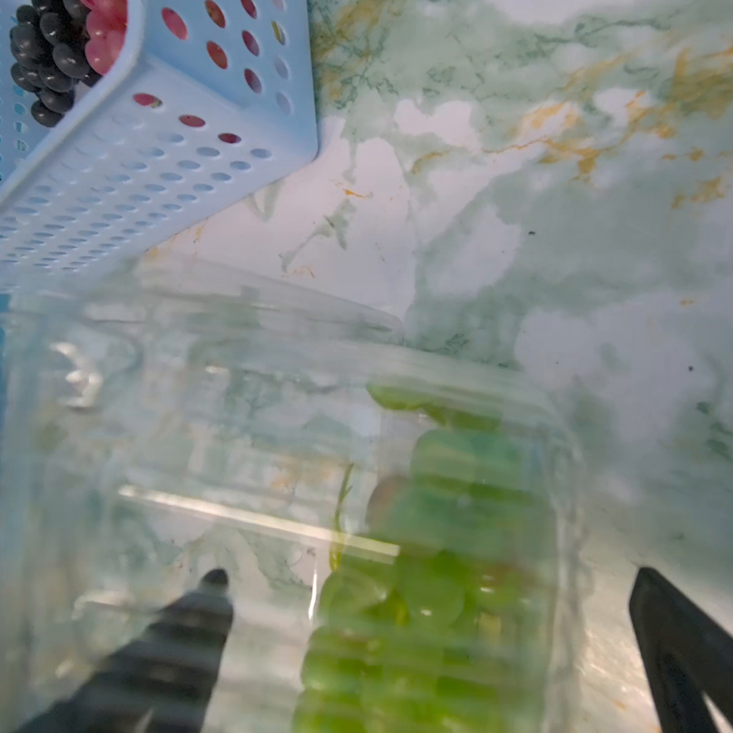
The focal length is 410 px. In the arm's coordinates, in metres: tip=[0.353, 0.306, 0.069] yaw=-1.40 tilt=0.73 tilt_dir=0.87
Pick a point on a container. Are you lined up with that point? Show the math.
Container: pixel (289, 540)
Going straight down, the gripper lands at: (502, 525)
Offset right in the picture ≈ -0.106 m
Offset up in the picture ≈ -0.024 m
Picture right, in the arm's axes = (cos(yaw), sin(yaw)) = (cos(-1.40), sin(-1.40)) = (0.170, -0.985)
Picture up, in the arm's axes = (-sin(yaw), cos(yaw)) = (0.985, 0.170)
Move = offset right × picture right + offset up × picture up = -0.106 × (0.170, -0.985) + (-0.024) × (0.985, 0.170) = (-0.042, 0.100) m
New position = tip + move = (0.353, 0.306) + (-0.042, 0.100) = (0.311, 0.406) m
Distance to move = √((-0.042)² + 0.100²) = 0.108 m
Lined up (within 0.02 m)? 0.108 ≥ 0.02, so no
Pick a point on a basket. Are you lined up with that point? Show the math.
Basket: pixel (28, 204)
Going straight down, the gripper lands at: (502, 525)
Offset right in the picture ≈ -0.216 m
Offset up in the picture ≈ 0.126 m
Picture right, in the arm's axes = (cos(yaw), sin(yaw)) = (cos(-1.40), sin(-1.40)) = (0.170, -0.985)
Picture up, in the arm's axes = (-sin(yaw), cos(yaw)) = (0.985, 0.170)
Move = offset right × picture right + offset up × picture up = -0.216 × (0.170, -0.985) + 0.126 × (0.985, 0.170) = (0.087, 0.234) m
New position = tip + move = (0.353, 0.306) + (0.087, 0.234) = (0.440, 0.540) m
Distance to move = √(0.087² + 0.234²) = 0.250 m
Lined up (within 0.02 m)? 0.250 ≥ 0.02, so no
